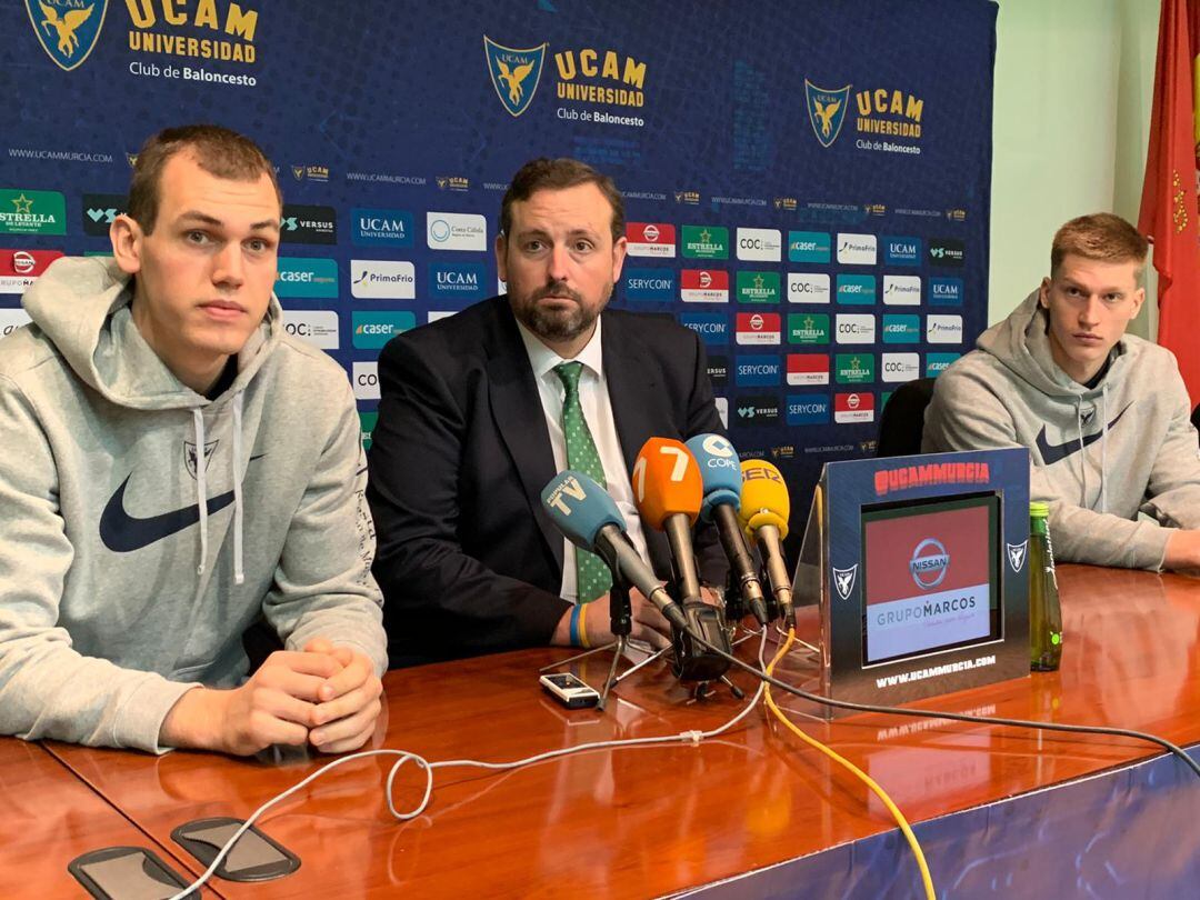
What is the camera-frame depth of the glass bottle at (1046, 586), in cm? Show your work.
Opposite edges: (1046, 502), (1045, 672)
Physical size across the line of sight ≈ 21.9 cm
Apparent size = √((1046 - 1045)² + (672 - 502)²) = 170 px
Focal length ≈ 1170 px
Depth = focal length · physical size / apparent size = 1170 · 21.9 / 170 = 150.7 cm
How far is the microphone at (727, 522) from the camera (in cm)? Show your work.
Opposite edges: (710, 434), (760, 624)
Physical size across the line of sight ≈ 23.9 cm
Apparent size = √((760 - 710)² + (624 - 434)²) = 196 px
Depth = focal length · physical size / apparent size = 1170 · 23.9 / 196 = 142.7 cm
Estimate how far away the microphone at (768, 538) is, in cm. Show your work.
Opposite edges: (769, 461), (776, 618)
Physical size across the line of sight ≈ 19.1 cm
Apparent size = √((776 - 769)² + (618 - 461)²) = 157 px
Depth = focal length · physical size / apparent size = 1170 · 19.1 / 157 = 142.3 cm
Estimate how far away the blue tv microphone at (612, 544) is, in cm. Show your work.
Opposite edges: (560, 472), (684, 631)
Physical size across the line of sight ≈ 23.9 cm
Apparent size = √((684 - 560)² + (631 - 472)²) = 202 px
Depth = focal length · physical size / apparent size = 1170 · 23.9 / 202 = 138.4 cm
